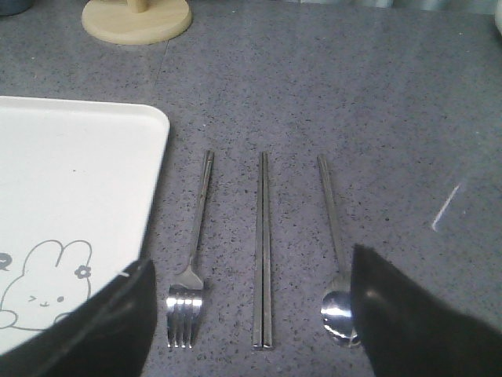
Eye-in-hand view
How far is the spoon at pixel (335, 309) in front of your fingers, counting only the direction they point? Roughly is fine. 13cm more.
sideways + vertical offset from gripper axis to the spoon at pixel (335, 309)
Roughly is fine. Shift 6cm right and 12cm down.
